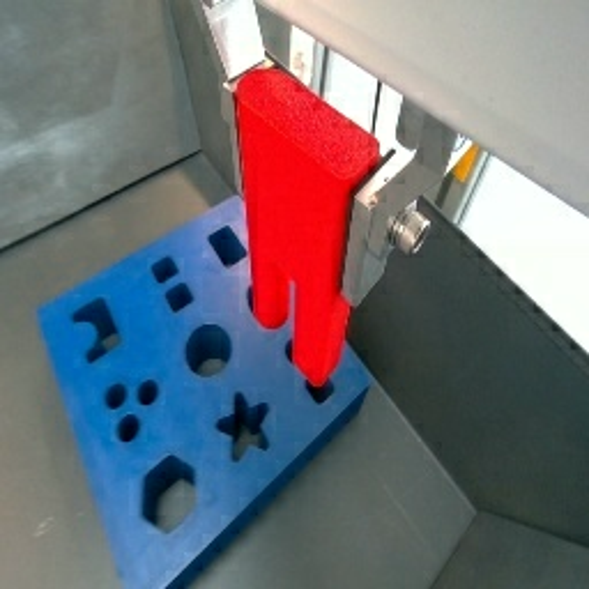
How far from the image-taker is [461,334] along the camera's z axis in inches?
12.09

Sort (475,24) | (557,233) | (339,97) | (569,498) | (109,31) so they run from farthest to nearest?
(109,31) > (339,97) > (557,233) > (569,498) > (475,24)

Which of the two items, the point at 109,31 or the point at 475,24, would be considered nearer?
the point at 475,24

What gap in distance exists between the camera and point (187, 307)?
35.2cm

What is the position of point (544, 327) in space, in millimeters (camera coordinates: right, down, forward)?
(185, 18, 257)

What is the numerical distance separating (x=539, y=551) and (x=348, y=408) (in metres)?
0.165

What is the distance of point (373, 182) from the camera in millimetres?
108

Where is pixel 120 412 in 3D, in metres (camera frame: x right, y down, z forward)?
(-0.139, 0.074, 0.298)

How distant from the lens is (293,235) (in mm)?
141

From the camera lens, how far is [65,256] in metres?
0.433

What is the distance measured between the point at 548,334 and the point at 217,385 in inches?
10.22

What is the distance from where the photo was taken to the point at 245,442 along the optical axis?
1.123ft

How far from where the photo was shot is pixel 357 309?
1.264 ft

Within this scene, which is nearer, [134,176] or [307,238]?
[307,238]

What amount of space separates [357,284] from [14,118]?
491 millimetres

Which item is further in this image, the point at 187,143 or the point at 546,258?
the point at 187,143

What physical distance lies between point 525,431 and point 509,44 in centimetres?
29.2

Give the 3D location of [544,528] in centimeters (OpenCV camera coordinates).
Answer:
(20.8, 14.2, 28.8)

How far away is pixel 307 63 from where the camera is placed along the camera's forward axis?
1.378 ft

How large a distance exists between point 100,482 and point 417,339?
11.24 inches

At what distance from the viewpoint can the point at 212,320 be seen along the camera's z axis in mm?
347

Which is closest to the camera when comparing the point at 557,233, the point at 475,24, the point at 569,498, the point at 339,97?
the point at 475,24

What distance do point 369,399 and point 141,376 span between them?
0.224 metres
